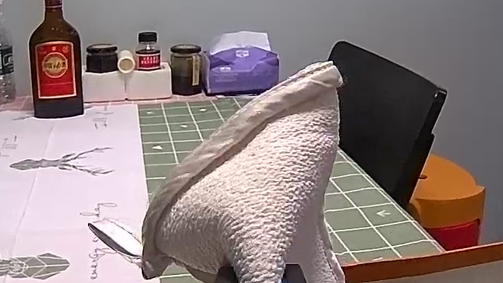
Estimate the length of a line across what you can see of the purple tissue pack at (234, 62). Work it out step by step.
True size ≈ 15.1 cm
Opposite edges: (205, 64), (278, 61)
Apparent size = √((278 - 205)² + (64 - 61)²) = 73 px
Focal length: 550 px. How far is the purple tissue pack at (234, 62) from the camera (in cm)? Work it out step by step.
Distance = focal length · true size / apparent size = 550 · 15.1 / 73 = 113.8 cm
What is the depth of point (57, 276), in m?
0.492
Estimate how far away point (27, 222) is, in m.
0.587
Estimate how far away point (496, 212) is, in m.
1.561
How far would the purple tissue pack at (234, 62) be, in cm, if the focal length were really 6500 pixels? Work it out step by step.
Distance = focal length · true size / apparent size = 6500 · 15.1 / 73 = 1344.5 cm
